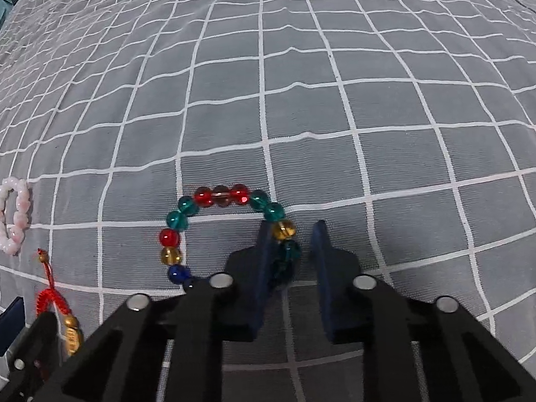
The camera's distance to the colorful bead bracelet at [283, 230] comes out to 11.6cm.
